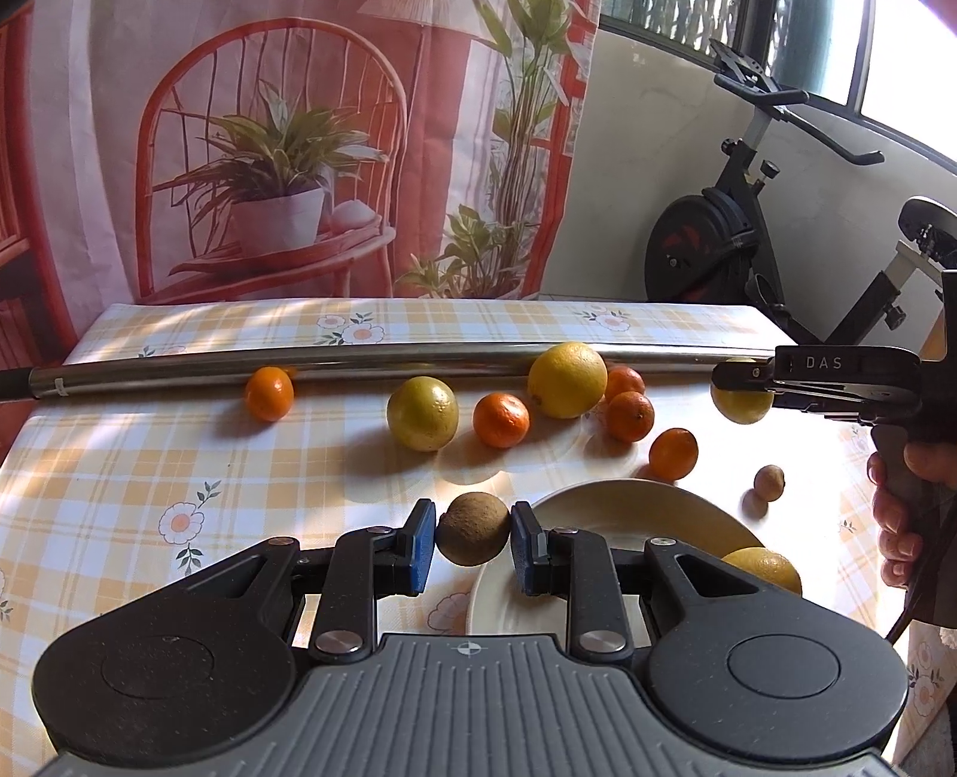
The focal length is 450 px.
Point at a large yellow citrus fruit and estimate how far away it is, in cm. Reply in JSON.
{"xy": [569, 376], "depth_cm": 31.1}
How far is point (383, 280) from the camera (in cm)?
75.7
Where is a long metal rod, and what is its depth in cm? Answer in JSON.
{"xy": [387, 360], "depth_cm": 33.2}
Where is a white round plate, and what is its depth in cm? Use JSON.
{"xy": [626, 511], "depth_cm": 26.0}
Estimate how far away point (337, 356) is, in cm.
32.4
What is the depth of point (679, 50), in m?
1.056
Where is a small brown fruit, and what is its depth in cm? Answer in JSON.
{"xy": [473, 527], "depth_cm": 14.0}
